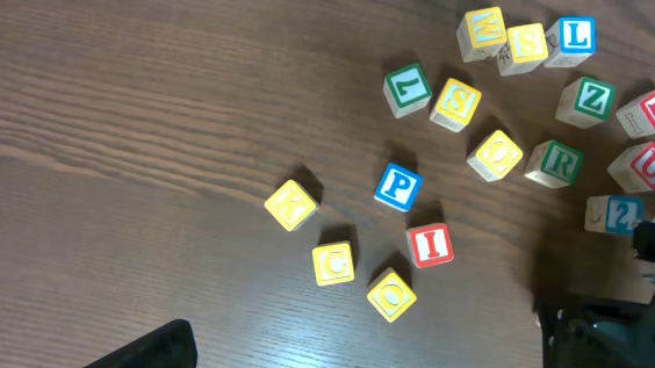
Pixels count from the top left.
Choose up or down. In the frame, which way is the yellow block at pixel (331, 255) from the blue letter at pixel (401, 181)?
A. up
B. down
B
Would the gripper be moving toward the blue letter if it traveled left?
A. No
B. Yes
A
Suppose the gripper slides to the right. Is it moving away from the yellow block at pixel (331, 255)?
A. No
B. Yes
B
